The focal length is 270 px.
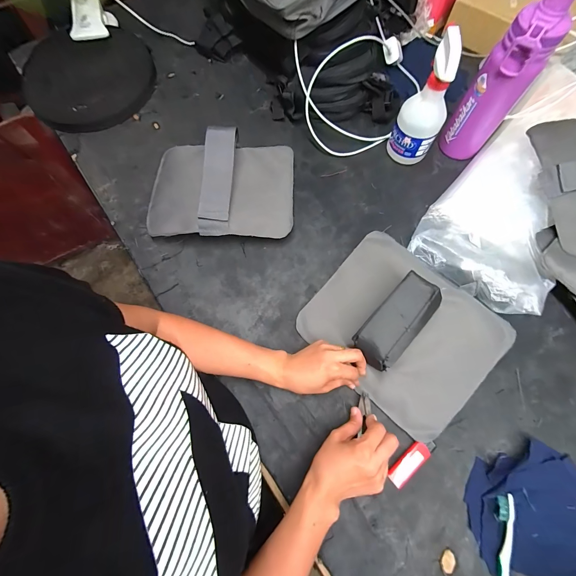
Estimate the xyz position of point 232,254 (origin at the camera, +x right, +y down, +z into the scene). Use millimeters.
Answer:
(-101, -62, 504)

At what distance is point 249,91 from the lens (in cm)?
63.5

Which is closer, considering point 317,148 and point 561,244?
point 561,244

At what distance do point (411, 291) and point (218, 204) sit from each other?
340 millimetres

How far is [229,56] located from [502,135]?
2.041ft

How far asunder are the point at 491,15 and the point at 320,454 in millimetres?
952

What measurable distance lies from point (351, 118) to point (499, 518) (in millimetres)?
728

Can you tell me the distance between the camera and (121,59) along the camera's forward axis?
636mm

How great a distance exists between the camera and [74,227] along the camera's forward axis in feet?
4.124

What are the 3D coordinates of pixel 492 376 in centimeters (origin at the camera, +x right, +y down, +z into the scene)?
(31.9, 13.9, 42.6)

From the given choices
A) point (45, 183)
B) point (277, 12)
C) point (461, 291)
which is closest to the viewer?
point (461, 291)

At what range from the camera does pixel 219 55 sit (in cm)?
66.4

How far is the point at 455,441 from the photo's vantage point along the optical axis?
398mm

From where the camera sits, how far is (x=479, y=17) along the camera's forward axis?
62.3cm

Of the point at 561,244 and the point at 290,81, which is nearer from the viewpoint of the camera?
the point at 561,244

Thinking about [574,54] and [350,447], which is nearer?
[350,447]

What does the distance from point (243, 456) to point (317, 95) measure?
2.075 ft

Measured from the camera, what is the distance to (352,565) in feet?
1.153

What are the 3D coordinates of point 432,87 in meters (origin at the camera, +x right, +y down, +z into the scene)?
(0.231, -0.319, 0.441)

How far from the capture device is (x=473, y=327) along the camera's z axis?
40.9cm

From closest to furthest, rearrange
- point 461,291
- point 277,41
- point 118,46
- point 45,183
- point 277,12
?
1. point 461,291
2. point 277,12
3. point 277,41
4. point 118,46
5. point 45,183

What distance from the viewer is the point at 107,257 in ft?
4.650

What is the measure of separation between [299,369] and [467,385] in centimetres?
24.8
